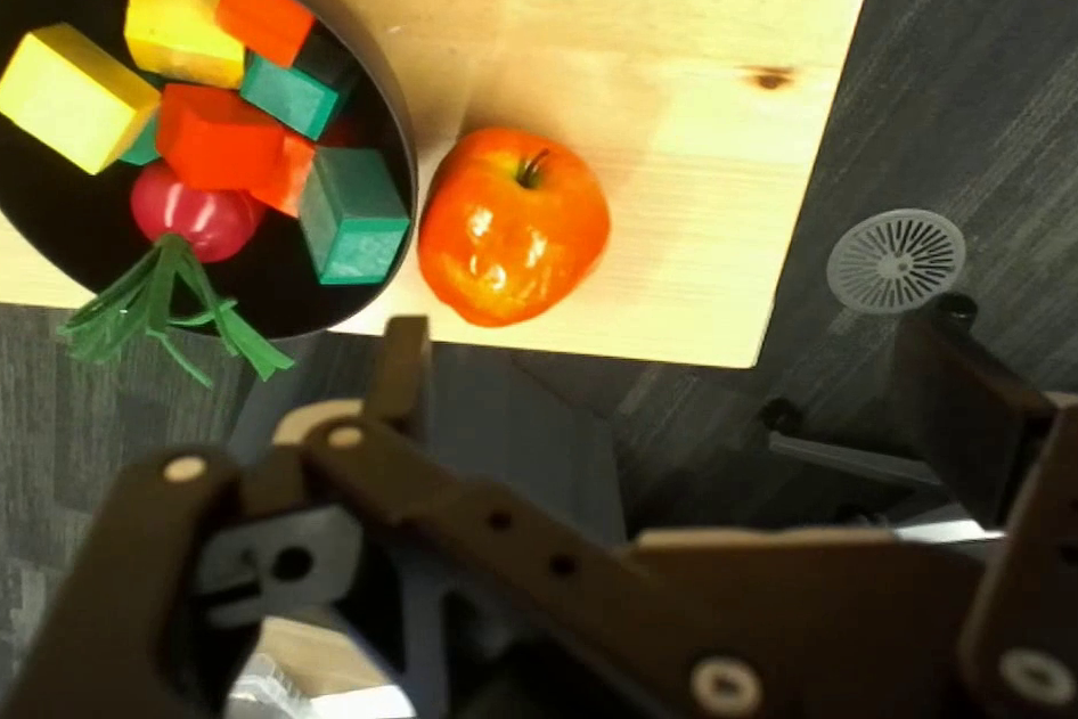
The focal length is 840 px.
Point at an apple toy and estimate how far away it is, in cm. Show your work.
Position in the image: (514, 226)
Edges: (482, 326), (545, 138)
Apparent size = √((545 - 482)² + (326 - 138)²) = 198 px
True size ≈ 8.8 cm
Depth = focal length · true size / apparent size = 840 · 8.8 / 198 = 37.3 cm
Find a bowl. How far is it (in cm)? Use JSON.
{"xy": [50, 212], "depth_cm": 36.9}
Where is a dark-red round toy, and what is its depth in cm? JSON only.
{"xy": [195, 212], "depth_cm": 36.0}
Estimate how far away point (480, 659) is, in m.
0.09
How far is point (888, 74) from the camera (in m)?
1.33
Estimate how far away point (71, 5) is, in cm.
33.5
